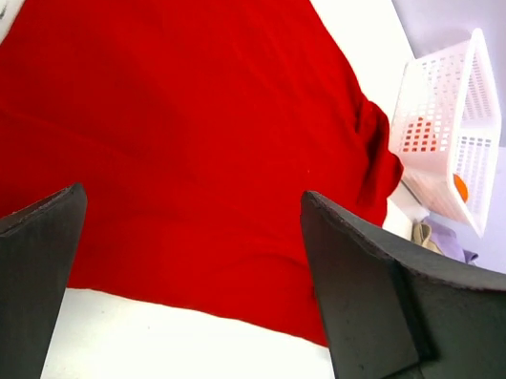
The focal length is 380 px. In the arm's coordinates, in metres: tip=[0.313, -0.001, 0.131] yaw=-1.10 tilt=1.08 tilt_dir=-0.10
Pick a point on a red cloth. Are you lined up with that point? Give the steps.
Red cloth: pixel (168, 73)
Where the gripper would land, going straight down: (64, 174)
Error right in the picture ≈ 0.080 m
Error up in the picture ≈ 0.071 m
Picture right, in the arm's axes = (cos(yaw), sin(yaw)) = (cos(-1.10), sin(-1.10)) = (0.454, -0.891)
Picture up, in the arm's axes = (-sin(yaw), cos(yaw)) = (0.891, 0.454)
Move = error right * picture right + error up * picture up = 0.080 * (0.454, -0.891) + 0.071 * (0.891, 0.454) = (0.100, -0.039) m
New position = tip + move = (0.313, -0.001) + (0.100, -0.039) = (0.413, -0.040) m
Distance to move = sqrt(0.100^2 + (-0.039)^2) = 0.107 m
Lined up (within 0.02 m)? 0.107 >= 0.02, so no
